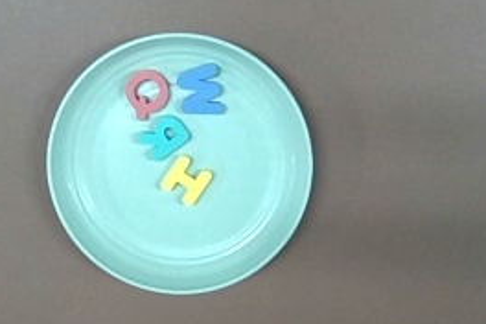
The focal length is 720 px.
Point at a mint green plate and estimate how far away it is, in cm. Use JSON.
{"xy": [166, 245], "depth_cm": 57.1}
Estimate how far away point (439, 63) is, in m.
0.547
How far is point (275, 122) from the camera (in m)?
0.548
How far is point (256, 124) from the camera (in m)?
0.553
